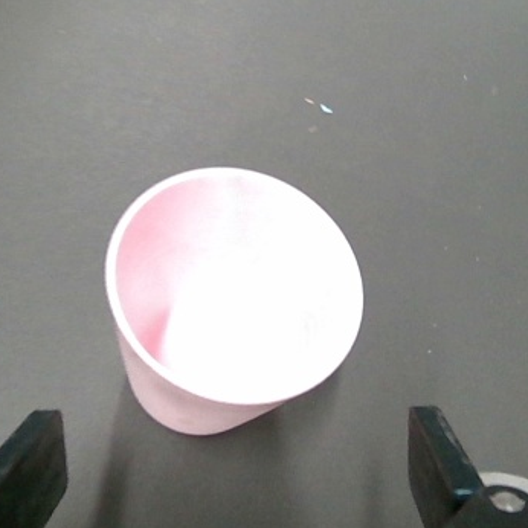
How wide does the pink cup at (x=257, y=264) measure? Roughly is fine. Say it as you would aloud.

Seven centimetres

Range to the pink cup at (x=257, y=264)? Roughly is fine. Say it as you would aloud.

Twenty-two centimetres

